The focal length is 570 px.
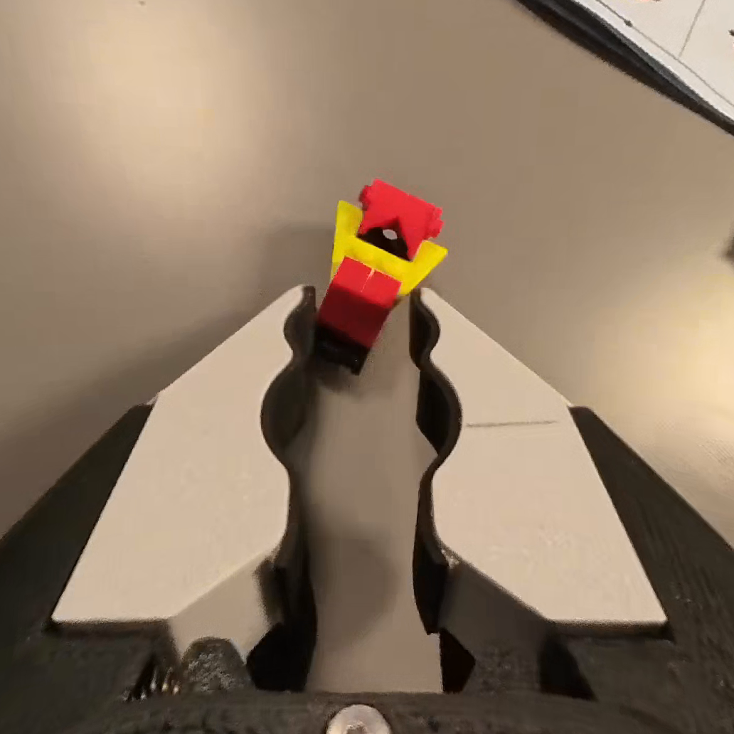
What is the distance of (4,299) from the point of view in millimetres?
141

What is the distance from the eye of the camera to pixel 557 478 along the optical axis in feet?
0.270

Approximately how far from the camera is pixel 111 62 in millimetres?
164

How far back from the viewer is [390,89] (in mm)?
182

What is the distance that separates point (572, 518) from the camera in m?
0.076

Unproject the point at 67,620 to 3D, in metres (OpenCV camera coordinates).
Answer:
(-0.033, 0.028, 0.065)

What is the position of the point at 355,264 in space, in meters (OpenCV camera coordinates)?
(-0.003, -0.025, 0.138)

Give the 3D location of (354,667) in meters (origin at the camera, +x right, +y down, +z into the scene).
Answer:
(-0.003, 0.069, 0.135)

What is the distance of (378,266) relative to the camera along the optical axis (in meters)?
0.143

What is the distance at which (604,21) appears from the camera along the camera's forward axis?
19.7 cm

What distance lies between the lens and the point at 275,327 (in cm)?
11.6

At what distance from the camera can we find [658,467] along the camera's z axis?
0.165 metres
